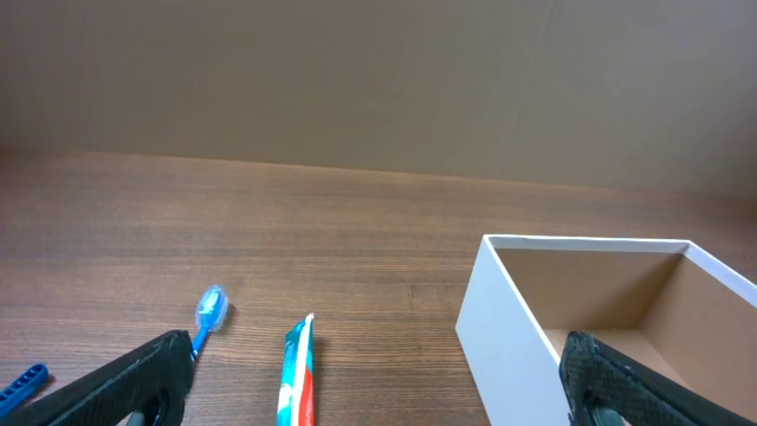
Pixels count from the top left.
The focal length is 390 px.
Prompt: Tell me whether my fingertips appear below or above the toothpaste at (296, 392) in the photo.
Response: In the photo, the fingertips are above the toothpaste at (296, 392).

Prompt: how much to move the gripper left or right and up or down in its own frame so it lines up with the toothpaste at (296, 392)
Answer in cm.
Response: Move the gripper 5.4 cm left and 14.2 cm down.

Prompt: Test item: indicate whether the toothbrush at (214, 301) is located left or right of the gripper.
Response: The answer is left.

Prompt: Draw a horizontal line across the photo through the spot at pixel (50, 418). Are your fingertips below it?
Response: No.

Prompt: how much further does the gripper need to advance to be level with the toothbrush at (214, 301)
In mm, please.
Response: The toothbrush at (214, 301) is 176 mm ahead.

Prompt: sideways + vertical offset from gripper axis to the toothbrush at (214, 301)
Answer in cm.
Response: Aligning the claw with the toothbrush at (214, 301) in the end effector's frame takes 13.3 cm left and 12.7 cm down.

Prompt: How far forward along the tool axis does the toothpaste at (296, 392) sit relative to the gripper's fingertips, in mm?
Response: Something like 102 mm.

